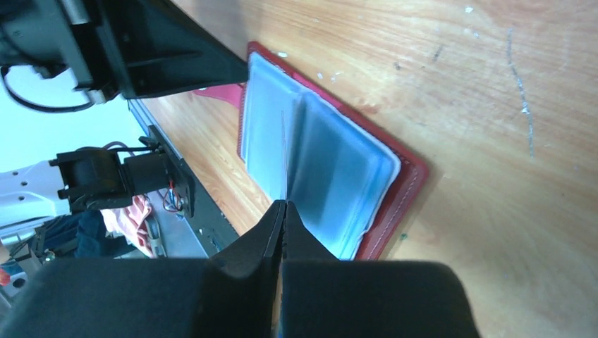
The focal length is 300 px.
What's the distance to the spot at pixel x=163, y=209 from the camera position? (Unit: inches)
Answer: 26.0 inches
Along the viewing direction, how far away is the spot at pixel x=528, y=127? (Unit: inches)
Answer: 3.9 inches
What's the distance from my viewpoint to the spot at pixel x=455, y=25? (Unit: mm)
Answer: 110 millimeters
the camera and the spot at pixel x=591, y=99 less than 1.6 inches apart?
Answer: no
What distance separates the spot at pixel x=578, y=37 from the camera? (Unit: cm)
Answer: 8.6 centimeters
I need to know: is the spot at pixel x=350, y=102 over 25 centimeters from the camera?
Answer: no
